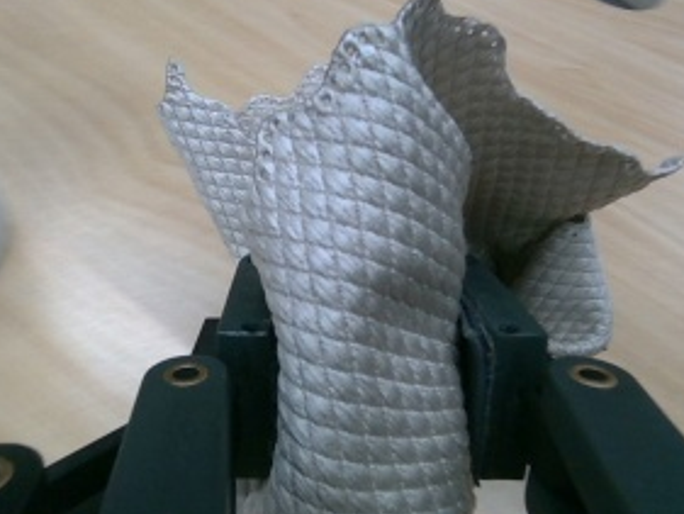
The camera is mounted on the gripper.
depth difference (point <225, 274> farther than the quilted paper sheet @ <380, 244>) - 98 mm
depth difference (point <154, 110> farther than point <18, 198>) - 30 mm
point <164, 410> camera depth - 63 mm
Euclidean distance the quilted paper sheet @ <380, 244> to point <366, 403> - 22 mm
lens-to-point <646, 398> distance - 68 mm
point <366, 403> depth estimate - 72 mm
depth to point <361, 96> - 70 mm
